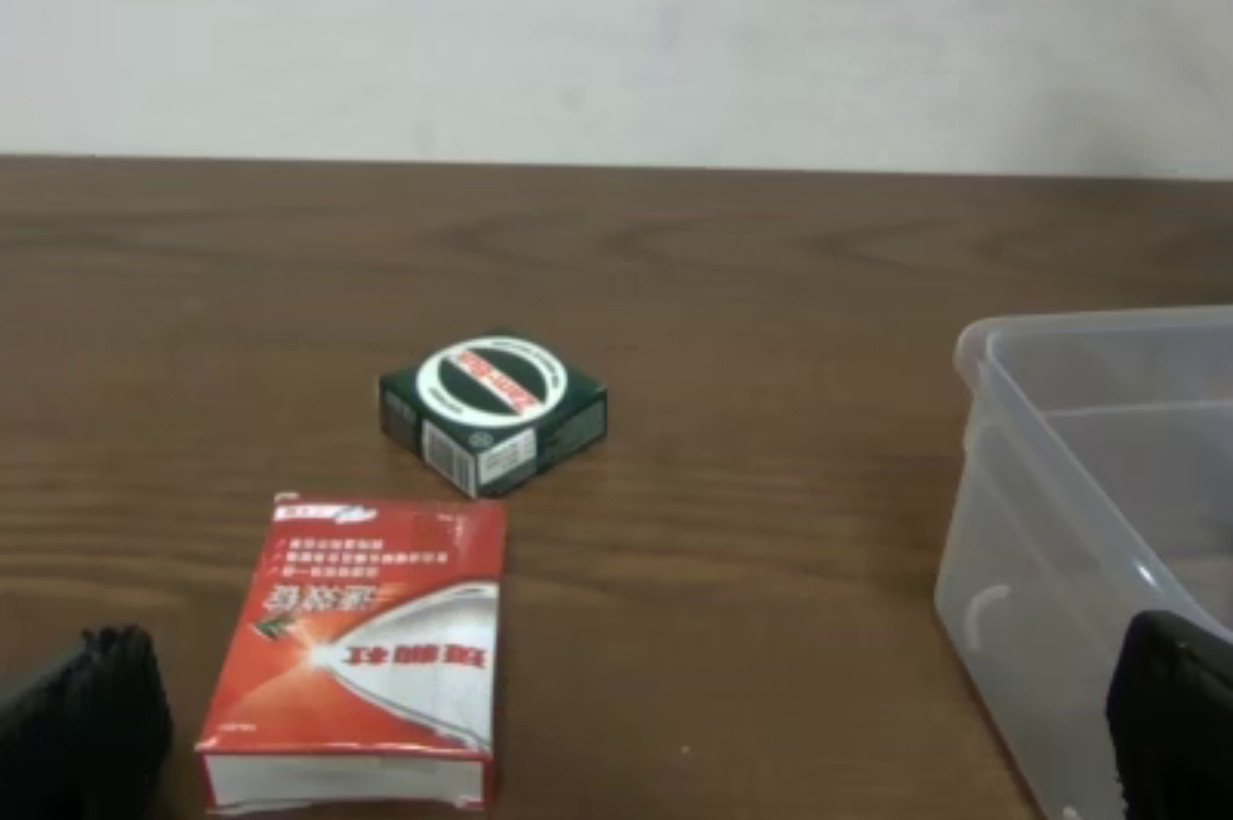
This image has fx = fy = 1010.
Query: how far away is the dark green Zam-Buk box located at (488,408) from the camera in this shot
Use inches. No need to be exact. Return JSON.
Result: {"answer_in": 14}
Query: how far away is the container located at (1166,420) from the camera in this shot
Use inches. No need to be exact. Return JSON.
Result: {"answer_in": 12}
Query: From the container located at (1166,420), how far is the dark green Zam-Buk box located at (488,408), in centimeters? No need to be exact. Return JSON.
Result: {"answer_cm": 23}
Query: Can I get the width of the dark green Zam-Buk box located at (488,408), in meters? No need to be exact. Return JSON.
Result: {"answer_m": 0.07}
